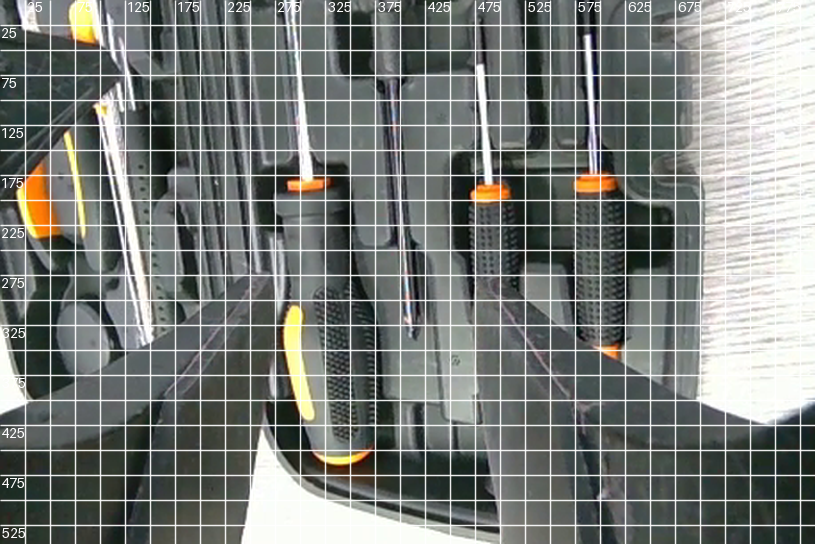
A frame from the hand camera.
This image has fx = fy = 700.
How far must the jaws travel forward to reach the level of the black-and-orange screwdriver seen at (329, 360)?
Roughly 1.0 in ahead of the tips.
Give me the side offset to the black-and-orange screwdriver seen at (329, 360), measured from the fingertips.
Around 0.6 in to the left.
